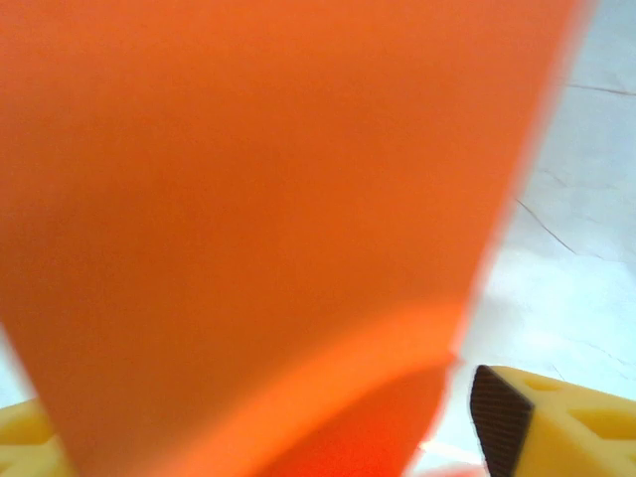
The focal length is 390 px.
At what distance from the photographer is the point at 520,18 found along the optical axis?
0.348 feet

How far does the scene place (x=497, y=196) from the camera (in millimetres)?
126

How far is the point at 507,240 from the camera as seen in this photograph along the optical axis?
0.13 m

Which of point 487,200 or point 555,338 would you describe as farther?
point 555,338

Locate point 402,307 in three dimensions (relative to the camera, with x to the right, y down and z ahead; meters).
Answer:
(0.032, 0.024, 0.140)

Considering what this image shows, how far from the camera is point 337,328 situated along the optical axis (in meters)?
0.14

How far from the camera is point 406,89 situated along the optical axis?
0.371 feet

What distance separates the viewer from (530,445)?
0.238 feet

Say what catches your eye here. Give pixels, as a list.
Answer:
- orange paper [259,199]

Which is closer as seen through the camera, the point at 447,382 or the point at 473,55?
the point at 473,55

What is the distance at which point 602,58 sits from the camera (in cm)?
11.0

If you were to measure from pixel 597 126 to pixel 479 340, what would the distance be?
8.2cm

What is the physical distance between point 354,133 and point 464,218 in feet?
0.15

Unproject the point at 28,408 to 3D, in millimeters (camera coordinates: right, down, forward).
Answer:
(-53, 31, 71)

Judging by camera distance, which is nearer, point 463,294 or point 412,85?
point 412,85

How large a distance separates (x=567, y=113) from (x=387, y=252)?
0.224 ft

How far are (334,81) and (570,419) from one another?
0.318 feet

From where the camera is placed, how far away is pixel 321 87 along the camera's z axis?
113 mm
